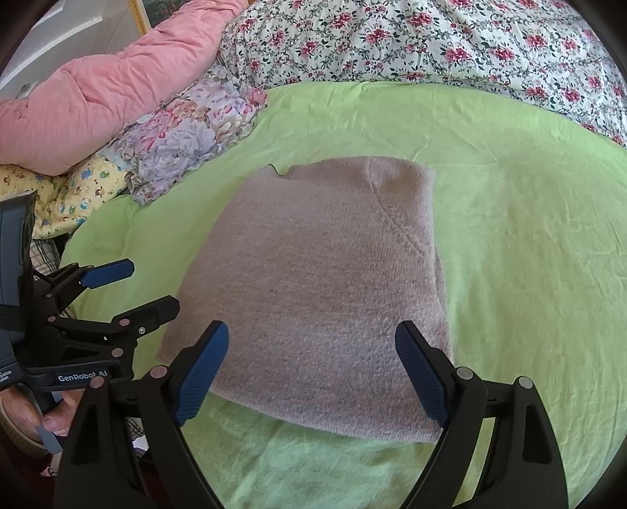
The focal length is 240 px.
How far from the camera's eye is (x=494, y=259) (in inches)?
7.76

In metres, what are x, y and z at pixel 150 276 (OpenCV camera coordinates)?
(-0.240, 0.025, 0.302)

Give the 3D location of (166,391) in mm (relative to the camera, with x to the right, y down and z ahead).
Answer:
(-50, 45, 63)

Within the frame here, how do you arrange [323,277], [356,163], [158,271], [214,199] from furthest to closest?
[214,199] → [158,271] → [356,163] → [323,277]

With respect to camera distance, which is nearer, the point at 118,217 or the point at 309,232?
the point at 309,232

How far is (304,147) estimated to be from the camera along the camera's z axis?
1.411ft

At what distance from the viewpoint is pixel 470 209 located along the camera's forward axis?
24.6 centimetres

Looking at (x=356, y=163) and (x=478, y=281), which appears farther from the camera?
(x=356, y=163)

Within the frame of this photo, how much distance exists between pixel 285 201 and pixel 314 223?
0.164 feet

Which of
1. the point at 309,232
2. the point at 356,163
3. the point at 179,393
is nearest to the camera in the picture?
the point at 179,393

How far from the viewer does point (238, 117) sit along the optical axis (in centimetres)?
55.9

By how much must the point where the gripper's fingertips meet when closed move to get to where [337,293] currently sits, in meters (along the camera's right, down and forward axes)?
(0.016, -0.013, 0.032)

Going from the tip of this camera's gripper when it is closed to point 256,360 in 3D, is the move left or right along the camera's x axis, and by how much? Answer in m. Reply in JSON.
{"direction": "left", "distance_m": 0.039}

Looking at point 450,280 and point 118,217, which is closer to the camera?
point 450,280

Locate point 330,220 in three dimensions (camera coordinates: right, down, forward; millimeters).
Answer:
(16, -33, 204)

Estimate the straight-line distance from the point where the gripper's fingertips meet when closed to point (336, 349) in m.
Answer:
0.030

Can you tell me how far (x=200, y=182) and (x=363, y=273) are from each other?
44.0 centimetres

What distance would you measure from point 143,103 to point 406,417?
2.517 ft

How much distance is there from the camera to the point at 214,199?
0.391 m

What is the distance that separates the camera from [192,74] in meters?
0.475

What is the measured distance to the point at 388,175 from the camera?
24.4 cm

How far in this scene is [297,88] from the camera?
1.645 ft

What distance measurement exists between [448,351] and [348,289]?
8.0 cm

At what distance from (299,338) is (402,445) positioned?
0.357 feet

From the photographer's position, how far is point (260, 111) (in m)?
0.559

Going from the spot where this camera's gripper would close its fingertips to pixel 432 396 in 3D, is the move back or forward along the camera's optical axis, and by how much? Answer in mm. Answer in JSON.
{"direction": "back", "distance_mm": 62}

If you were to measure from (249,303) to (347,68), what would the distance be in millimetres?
562
